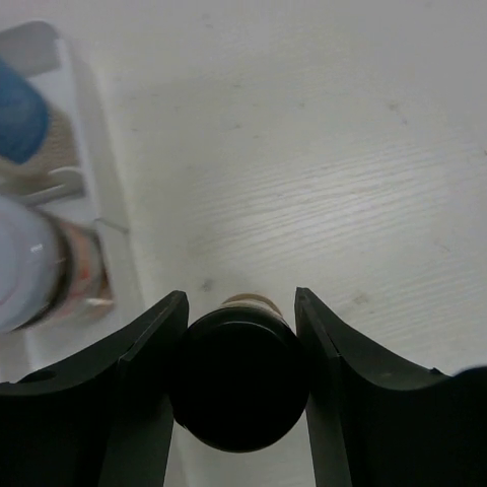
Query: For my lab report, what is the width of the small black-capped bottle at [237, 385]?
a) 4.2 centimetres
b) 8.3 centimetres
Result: a
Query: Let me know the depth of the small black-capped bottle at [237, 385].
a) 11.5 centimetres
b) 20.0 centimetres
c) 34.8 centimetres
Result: a
